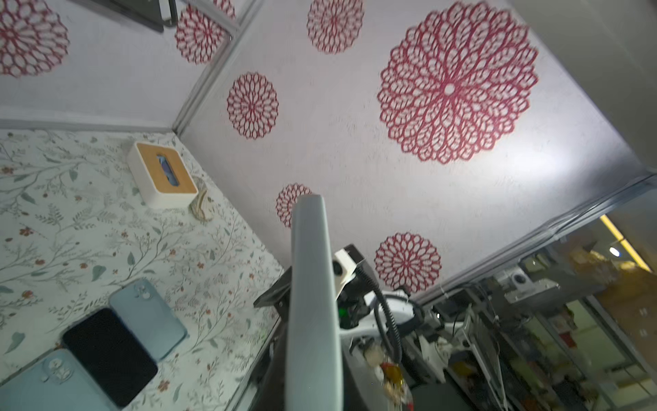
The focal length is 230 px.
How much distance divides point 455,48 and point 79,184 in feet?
3.205

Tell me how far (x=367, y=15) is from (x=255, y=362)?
0.922m

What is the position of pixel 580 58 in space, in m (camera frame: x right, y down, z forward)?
(0.649, -0.323, 0.549)

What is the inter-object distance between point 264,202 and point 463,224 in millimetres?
685

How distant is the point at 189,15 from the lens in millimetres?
627

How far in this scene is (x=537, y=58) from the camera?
1.878ft

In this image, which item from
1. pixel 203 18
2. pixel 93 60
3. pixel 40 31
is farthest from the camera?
pixel 203 18

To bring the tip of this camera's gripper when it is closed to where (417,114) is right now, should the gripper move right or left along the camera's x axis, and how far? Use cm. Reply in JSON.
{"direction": "right", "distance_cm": 32.1}

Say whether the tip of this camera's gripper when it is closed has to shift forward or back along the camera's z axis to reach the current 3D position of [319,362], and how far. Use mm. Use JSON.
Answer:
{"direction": "back", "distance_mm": 38}

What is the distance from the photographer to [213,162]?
930 millimetres

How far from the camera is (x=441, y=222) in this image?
0.726 metres

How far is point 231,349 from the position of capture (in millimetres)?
541

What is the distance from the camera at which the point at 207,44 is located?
0.740 metres

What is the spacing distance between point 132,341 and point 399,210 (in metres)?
0.736

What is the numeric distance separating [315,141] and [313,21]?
0.334 meters

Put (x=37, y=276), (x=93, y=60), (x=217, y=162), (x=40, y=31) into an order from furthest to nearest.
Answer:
(x=217, y=162), (x=93, y=60), (x=40, y=31), (x=37, y=276)

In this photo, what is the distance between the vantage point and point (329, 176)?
80.2 centimetres

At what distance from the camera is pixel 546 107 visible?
1.936 ft

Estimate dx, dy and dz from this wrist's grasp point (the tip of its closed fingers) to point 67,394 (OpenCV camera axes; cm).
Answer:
(-34.6, 20.8, 23.6)

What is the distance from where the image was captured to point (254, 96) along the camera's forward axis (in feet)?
2.675

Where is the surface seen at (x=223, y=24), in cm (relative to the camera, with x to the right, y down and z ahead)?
(-25.2, -50.2, 68.7)

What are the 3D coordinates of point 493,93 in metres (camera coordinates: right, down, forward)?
(0.495, -0.276, 0.613)

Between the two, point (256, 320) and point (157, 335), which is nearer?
point (157, 335)

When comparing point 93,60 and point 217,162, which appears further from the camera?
point 217,162

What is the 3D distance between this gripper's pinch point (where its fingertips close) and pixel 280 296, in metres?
0.255

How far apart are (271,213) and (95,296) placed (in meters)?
0.553

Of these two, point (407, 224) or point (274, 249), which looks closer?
point (407, 224)
